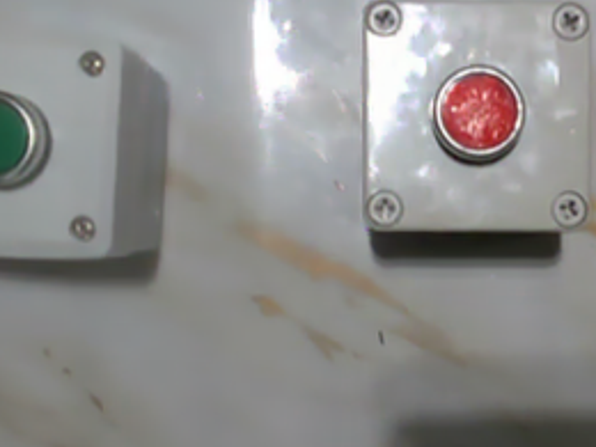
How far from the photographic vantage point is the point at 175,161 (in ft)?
1.381

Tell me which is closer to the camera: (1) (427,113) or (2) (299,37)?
(1) (427,113)

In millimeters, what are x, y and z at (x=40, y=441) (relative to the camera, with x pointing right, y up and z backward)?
(-100, -86, -424)

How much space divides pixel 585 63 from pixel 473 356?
136mm

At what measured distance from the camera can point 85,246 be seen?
0.351 meters

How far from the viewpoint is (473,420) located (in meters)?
0.409

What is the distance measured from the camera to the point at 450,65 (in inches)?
12.97

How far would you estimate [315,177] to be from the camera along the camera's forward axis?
1.366 feet

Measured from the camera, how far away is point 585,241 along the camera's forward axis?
1.336 feet

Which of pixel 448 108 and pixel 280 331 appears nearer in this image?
pixel 448 108

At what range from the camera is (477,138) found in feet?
1.040

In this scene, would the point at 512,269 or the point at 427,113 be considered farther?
the point at 512,269

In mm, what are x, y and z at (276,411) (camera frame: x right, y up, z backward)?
(-9, -75, -416)

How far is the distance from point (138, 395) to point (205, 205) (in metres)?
0.079

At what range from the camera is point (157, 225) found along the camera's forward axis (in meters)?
0.410

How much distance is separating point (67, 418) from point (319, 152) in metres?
0.144

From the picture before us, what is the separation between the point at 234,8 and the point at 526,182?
0.498 feet

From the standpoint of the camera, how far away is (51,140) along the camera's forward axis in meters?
0.349

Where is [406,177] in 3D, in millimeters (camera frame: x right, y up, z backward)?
(34, 15, -329)

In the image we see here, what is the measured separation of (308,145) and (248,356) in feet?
0.286

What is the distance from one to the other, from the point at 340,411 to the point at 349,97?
125mm
